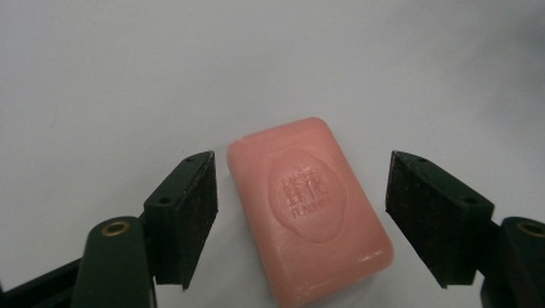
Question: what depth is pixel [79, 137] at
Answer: The camera is 16.2 centimetres from pixel [79, 137].

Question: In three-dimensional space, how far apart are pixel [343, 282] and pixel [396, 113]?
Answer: Approximately 11.4 centimetres.

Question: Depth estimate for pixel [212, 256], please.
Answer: Approximately 13.4 centimetres.

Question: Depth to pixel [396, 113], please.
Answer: 17.6 centimetres.

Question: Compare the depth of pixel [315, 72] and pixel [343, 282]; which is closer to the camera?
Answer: Pixel [343, 282] is nearer the lens.

